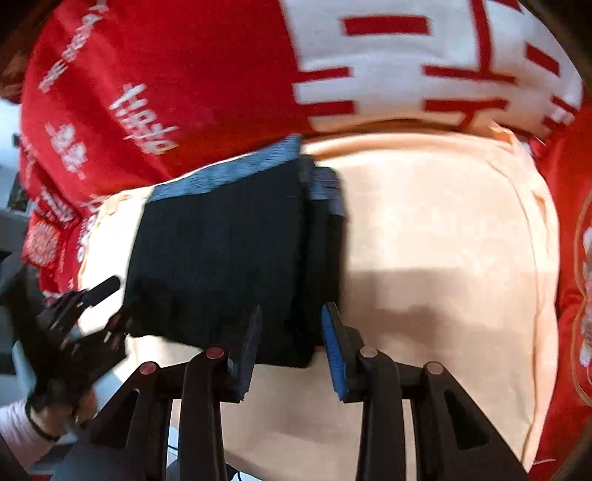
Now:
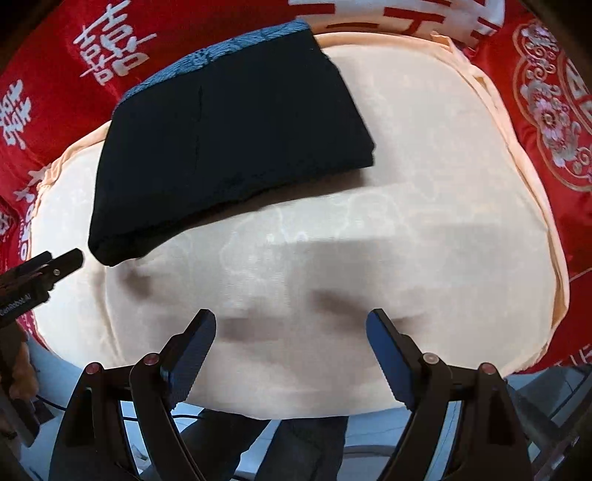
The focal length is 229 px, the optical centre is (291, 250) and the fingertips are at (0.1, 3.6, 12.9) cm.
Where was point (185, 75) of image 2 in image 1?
[193, 196]
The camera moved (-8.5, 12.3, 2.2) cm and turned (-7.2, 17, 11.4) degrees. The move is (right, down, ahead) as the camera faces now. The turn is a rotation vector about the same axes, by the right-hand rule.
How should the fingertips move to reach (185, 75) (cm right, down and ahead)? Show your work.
Same point in image 1: (193, 196)
Lens distortion: too large to triangulate
Estimated depth ~ 16.1 cm
Right of the camera ~ -10.7 cm
Down from the camera ~ -17.7 cm
Offset = (right, down, depth) - fingertips = (-10.7, -17.7, 16.1) - (0.1, 3.6, 12.9) = (-10.8, -21.3, 3.2) cm
Between the fingers? no
